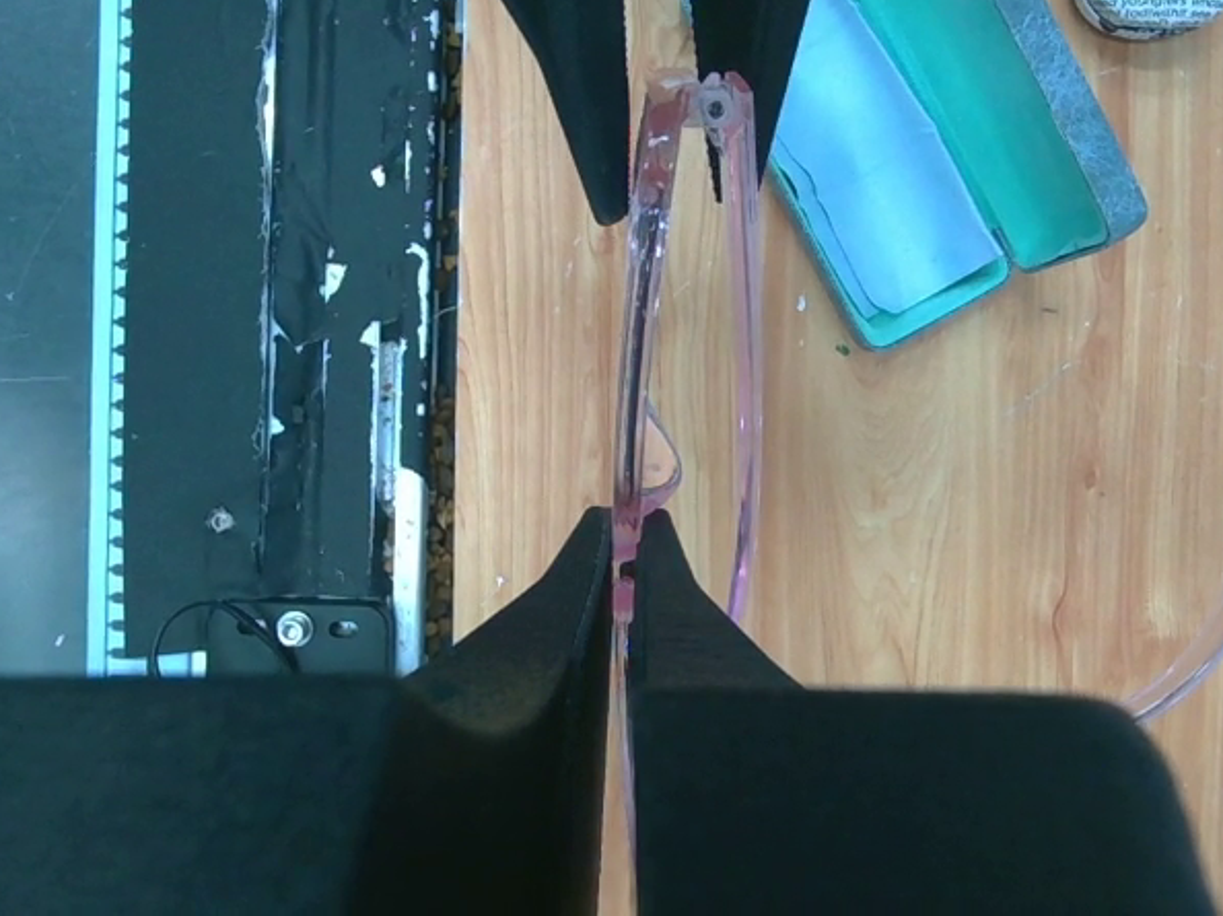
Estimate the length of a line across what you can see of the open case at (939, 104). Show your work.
True size: about 10.8 cm
Opposite edges: (779, 183), (1066, 42)
Apparent size = sqrt((1066 - 779)^2 + (183 - 42)^2) = 320 px
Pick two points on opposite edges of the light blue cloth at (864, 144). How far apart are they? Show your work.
True size: about 6.3 cm
Opposite edges: (779, 192), (923, 113)
Apparent size = sqrt((923 - 779)^2 + (192 - 113)^2) = 164 px
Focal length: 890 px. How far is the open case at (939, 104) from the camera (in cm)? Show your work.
Distance = focal length * true size / apparent size = 890 * 10.8 / 320 = 30.0 cm
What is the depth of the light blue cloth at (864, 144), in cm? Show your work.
Distance = focal length * true size / apparent size = 890 * 6.3 / 164 = 34.2 cm
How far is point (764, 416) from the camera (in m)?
0.36
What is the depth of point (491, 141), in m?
0.35
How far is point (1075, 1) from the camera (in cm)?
35.3
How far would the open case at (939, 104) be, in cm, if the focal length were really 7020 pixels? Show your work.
Distance = focal length * true size / apparent size = 7020 * 10.8 / 320 = 236.9 cm
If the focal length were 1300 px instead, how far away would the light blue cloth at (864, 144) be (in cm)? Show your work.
Distance = focal length * true size / apparent size = 1300 * 6.3 / 164 = 49.9 cm
